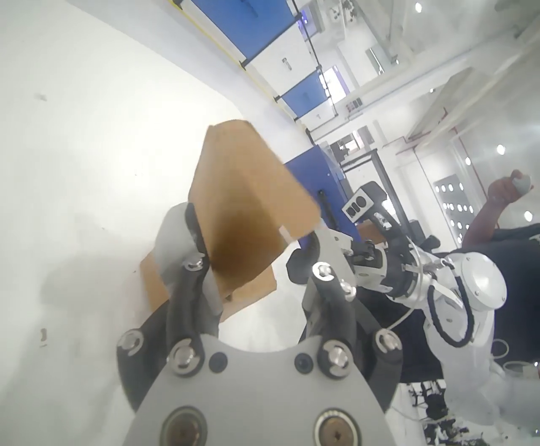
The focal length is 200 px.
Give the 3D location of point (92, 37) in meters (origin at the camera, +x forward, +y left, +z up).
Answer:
(0.241, 0.229, 0.248)

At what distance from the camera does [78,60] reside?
215mm

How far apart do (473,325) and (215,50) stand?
3574 mm

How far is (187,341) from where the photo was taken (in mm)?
61

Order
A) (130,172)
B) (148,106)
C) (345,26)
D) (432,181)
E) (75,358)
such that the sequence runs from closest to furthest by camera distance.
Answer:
(75,358), (130,172), (148,106), (345,26), (432,181)

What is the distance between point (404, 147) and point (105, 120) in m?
7.906

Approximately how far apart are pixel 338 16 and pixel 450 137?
470.1 cm

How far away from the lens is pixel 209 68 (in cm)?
223.9

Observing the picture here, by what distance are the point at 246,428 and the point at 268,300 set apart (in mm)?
319

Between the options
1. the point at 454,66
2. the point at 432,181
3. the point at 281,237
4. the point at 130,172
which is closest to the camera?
the point at 281,237

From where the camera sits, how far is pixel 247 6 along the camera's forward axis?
2.446 metres

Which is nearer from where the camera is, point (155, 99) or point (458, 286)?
point (458, 286)

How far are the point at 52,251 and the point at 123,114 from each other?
191mm

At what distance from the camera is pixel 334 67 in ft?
17.340

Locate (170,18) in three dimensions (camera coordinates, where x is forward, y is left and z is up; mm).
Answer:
(1947, 966, 2137)

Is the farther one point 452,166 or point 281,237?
point 452,166

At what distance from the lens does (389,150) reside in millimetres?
6346

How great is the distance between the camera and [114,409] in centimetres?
13.5

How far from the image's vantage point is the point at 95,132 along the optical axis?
20.8 cm

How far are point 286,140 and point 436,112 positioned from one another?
5313mm

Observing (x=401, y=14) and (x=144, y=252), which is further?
(x=401, y=14)

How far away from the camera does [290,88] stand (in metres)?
4.190

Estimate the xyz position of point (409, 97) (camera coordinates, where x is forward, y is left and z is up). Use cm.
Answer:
(455.0, -348.8, 297.3)
